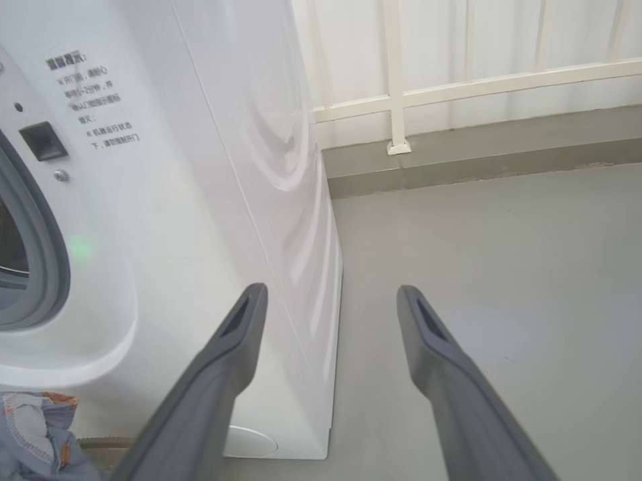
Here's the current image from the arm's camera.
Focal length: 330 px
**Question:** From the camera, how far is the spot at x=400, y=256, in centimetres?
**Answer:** 75.4

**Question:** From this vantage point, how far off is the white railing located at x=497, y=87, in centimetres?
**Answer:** 85.6

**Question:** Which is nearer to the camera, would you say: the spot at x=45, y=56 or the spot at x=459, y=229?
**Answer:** spot at x=45, y=56

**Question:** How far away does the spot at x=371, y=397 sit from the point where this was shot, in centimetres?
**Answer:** 50.1

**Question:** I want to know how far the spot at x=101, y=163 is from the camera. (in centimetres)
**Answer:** 18.2

